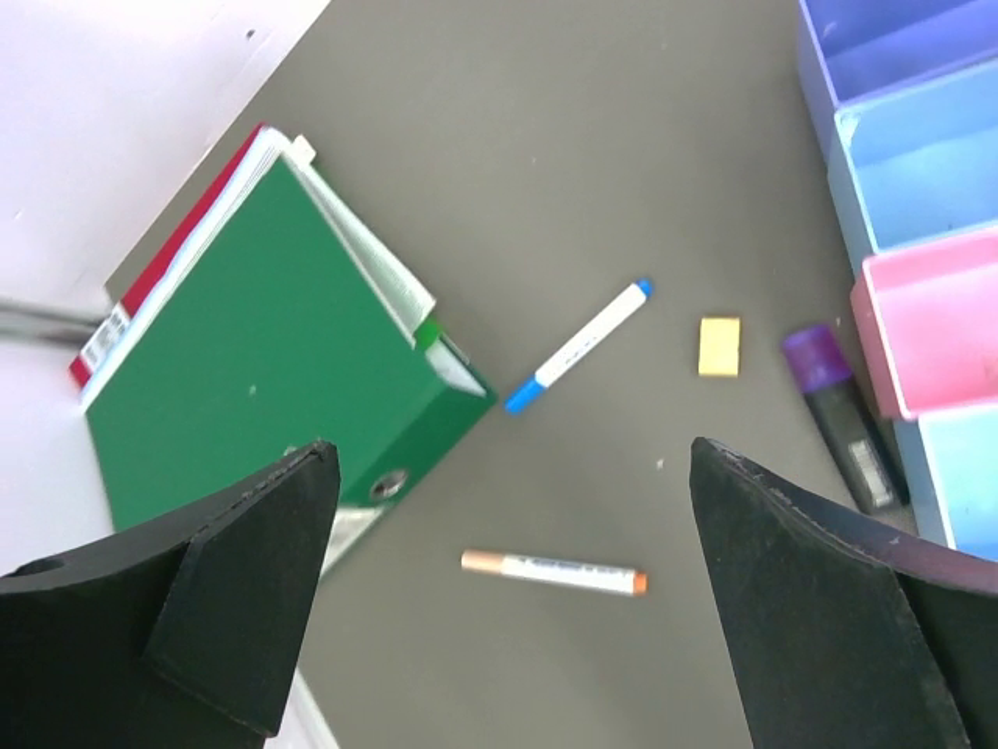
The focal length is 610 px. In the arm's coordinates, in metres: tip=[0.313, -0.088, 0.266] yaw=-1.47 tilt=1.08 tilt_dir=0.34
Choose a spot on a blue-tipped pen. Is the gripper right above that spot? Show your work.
Blue-tipped pen: pixel (577, 345)
Where the gripper would land: (682, 466)
Gap right in the image ≈ -0.062 m
Gap up in the image ≈ 0.080 m
Image right, in the arm's axes = (cos(yaw), sin(yaw)) = (cos(-1.47), sin(-1.47)) = (0.101, -0.995)
Image up, in the arm's axes = (-sin(yaw), cos(yaw)) = (0.995, 0.101)
Move = gap right · image right + gap up · image up = -0.062 · (0.101, -0.995) + 0.080 · (0.995, 0.101) = (0.073, 0.070) m
Goal = tip + move = (0.313, -0.088) + (0.073, 0.070) = (0.386, -0.018) m
Distance to move = √(0.073² + 0.070²) = 0.101 m
Lined up (within 0.02 m)? 0.101 ≥ 0.02, so no
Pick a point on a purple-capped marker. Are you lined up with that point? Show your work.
Purple-capped marker: pixel (838, 417)
Where the gripper would land: (682, 466)
Gap right in the image ≈ 0.085 m
Gap up in the image ≈ 0.026 m
Image right, in the arm's axes = (cos(yaw), sin(yaw)) = (cos(-1.47), sin(-1.47)) = (0.101, -0.995)
Image up, in the arm's axes = (-sin(yaw), cos(yaw)) = (0.995, 0.101)
Move = gap right · image right + gap up · image up = 0.085 · (0.101, -0.995) + 0.026 · (0.995, 0.101) = (0.034, -0.082) m
Goal = tip + move = (0.313, -0.088) + (0.034, -0.082) = (0.347, -0.170) m
Distance to move = √(0.034² + (-0.082)²) = 0.089 m
Lined up (within 0.02 m)? 0.089 ≥ 0.02, so no
